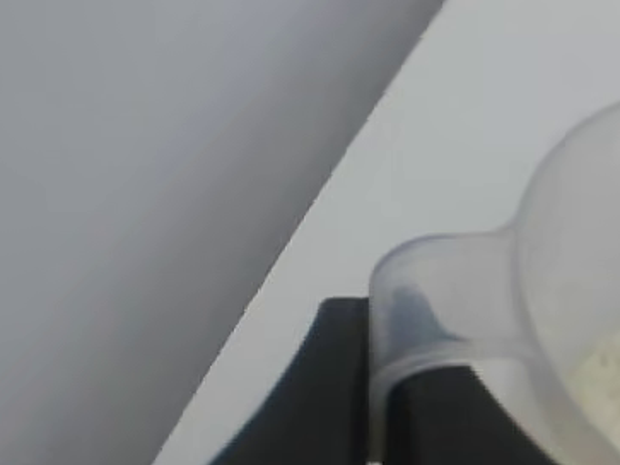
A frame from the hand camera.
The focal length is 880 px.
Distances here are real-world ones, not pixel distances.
The distance separating the point at 354,199 and the point at 432,223 is roughly 56 mm.
The z-distance from the camera to the point at 480,400 is 92 mm.
As far as I can tell, the point at 369,199 is 413 mm from the camera.
The direct distance between the point at 462,45 and the point at 400,212 works out to 79 mm.
Relative to the point at 236,455, the point at 400,212 is further back by 311 mm.
Seen from the camera, the point at 354,199 lies at a depth of 422 mm.
